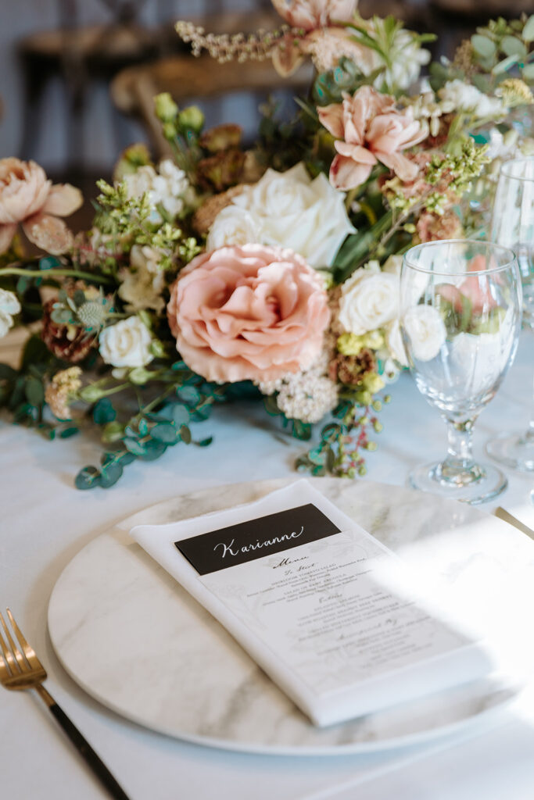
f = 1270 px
width of the stemmed water goblet at pixel (460, 348)? -> About 70 millimetres across.
What is the maximum extent of the glass goblet rim at pixel (465, 269)? -> I'd guess 71 millimetres.
Tell me the actual length of the stemmed water goblet at pixel (460, 348). -> close to 164 millimetres
200 millimetres of clearance, enough for the pink rose at pixel (247, 312)? -> yes
Give me the depth of the white folded napkin. -> Roughly 685 millimetres from the viewpoint.
What is the length of the black header band on menu at its widest or tallest, whichever is longer? -> About 89 millimetres, I think.
